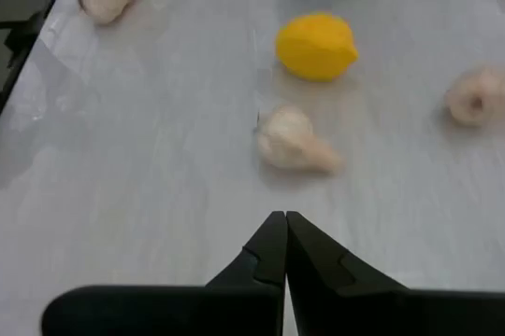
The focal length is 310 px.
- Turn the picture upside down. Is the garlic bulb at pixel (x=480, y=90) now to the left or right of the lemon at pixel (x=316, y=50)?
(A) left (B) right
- A
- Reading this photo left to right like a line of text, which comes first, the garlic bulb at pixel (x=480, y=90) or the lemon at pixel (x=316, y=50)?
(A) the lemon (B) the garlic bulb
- A
